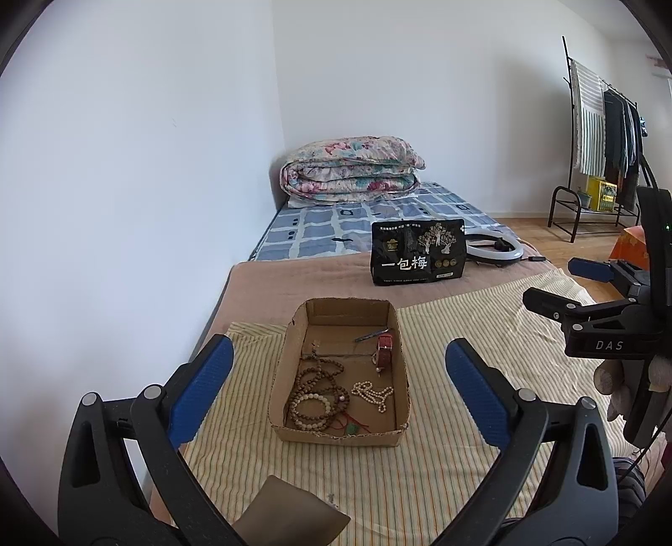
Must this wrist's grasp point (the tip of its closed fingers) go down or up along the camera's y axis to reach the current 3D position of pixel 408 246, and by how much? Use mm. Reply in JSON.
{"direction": "up", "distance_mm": 77}

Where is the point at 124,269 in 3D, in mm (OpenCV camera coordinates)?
(-316, 7, 290)

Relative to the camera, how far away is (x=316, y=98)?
4.746 feet

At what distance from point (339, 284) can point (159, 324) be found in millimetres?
418

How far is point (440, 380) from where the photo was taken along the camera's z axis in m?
0.359

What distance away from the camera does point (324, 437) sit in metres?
0.249

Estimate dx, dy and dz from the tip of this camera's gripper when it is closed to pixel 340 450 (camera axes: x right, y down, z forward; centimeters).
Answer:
(0.6, 21.1, 14.9)

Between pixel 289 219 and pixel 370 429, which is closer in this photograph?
pixel 370 429

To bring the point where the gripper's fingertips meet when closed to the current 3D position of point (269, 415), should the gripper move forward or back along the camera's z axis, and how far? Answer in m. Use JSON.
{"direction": "forward", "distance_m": 0.141}

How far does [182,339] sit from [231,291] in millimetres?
213

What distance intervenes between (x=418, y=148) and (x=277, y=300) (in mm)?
1547

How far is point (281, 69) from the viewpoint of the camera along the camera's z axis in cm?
132.6

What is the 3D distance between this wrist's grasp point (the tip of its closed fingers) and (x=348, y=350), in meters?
0.325

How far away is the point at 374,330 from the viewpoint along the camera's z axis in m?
0.474

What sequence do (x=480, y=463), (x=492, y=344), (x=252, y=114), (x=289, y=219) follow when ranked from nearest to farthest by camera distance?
1. (x=480, y=463)
2. (x=492, y=344)
3. (x=252, y=114)
4. (x=289, y=219)

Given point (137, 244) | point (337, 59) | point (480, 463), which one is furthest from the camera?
point (337, 59)

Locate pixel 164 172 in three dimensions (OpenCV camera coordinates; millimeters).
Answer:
(-328, -176, 390)

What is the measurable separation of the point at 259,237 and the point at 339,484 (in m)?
0.919

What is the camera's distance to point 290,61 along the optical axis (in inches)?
51.14

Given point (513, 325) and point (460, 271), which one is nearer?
point (513, 325)

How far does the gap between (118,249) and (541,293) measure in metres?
0.489

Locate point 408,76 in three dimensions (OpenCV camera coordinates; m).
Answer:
(0.489, -1.277, 1.368)

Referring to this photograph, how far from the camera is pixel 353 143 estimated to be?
1193 millimetres

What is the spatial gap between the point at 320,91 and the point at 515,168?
164.2 centimetres

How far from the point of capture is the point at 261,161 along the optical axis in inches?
41.62

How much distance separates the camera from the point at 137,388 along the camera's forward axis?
10.73 inches
